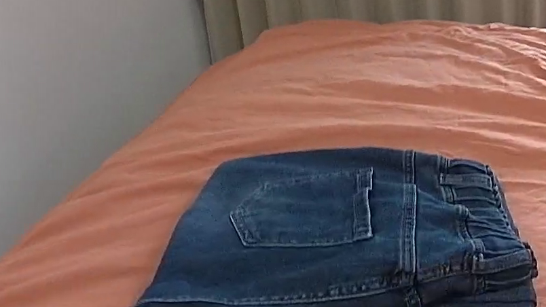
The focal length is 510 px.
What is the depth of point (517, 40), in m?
1.076
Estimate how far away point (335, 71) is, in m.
0.939
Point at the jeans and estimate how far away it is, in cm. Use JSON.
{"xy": [312, 243], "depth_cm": 41.3}
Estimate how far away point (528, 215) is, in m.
0.488
